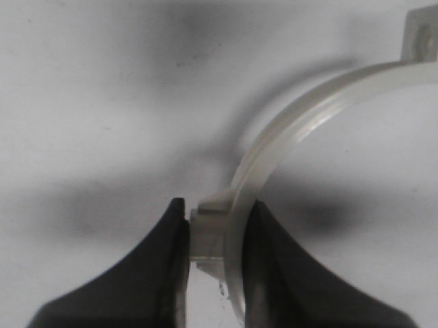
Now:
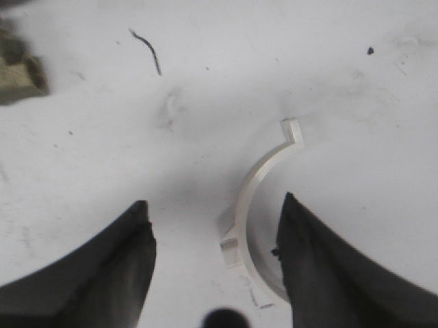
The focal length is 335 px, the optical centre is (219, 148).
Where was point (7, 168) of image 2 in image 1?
out of view
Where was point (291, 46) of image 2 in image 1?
out of view
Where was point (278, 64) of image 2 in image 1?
out of view
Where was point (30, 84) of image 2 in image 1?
out of view
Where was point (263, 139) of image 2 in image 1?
[299, 41]
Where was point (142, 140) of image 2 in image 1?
out of view
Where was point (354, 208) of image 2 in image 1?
[395, 180]
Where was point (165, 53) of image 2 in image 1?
out of view
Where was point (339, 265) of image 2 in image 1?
on the gripper
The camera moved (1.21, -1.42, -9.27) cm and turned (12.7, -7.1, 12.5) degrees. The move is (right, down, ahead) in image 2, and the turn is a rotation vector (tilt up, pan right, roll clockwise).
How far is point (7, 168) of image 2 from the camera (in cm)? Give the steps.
Same point in image 1: out of view, so can't triangulate
Estimated depth ≈ 22.7 cm
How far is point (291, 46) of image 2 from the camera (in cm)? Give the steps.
Same point in image 1: out of view, so can't triangulate
Estimated depth ≈ 23.2 cm
